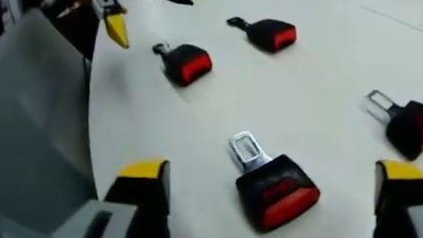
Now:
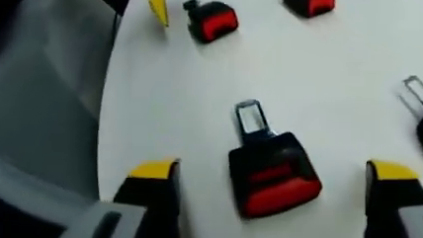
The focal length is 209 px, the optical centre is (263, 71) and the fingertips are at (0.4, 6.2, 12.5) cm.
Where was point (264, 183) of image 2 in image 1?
[273, 198]
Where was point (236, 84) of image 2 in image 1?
[222, 121]
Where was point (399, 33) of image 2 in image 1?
[357, 53]
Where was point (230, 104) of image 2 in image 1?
[222, 140]
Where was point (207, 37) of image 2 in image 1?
[184, 80]
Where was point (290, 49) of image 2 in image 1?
[263, 83]
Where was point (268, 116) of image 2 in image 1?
[257, 144]
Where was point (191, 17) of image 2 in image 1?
[165, 62]
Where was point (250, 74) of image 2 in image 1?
[232, 110]
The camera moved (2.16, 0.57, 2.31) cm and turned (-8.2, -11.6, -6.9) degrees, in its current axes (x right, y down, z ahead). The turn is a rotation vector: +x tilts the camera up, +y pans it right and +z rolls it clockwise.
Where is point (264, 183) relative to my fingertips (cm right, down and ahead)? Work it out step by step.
Same point in image 1: (273, 198)
Lens distortion: large, but it has little effect on this depth
With the camera's turn undone = (273, 198) rotated by (8.2, 11.6, 6.9) degrees = (301, 165)
Shift in x = 301 - 264 = 37 px
Pixels from centre = 301 - 263 = 38 px
Depth = (focal length × move right - pixels from centre × move ahead) / shift = (209 × 2.16 - 38 × 2.31) / 37 = (451.44 - 87.78) / 37 = 363.66 / 37 = 9.8 cm
Right of the camera ≈ 0.0 cm
Down from the camera ≈ 5.9 cm
From the fingertips = (right, down, depth) - fingertips = (0.0, 5.9, 9.8) - (0.4, 6.2, 12.5) = (-0.4, -0.3, -2.7) cm
Would the fingertips close on that exact spot? maybe
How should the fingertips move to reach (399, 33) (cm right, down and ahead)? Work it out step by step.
Same point in image 1: (357, 53)
Lens distortion: too large to triangulate
Depth by eye ≈ 22.5 cm
Right of the camera ≈ 17.6 cm
Down from the camera ≈ -5.0 cm
From the fingertips = (right, down, depth) - fingertips = (17.6, -5.0, 22.5) - (0.4, 6.2, 12.5) = (17.2, -11.2, 10.0) cm
Would the fingertips close on that exact spot? no
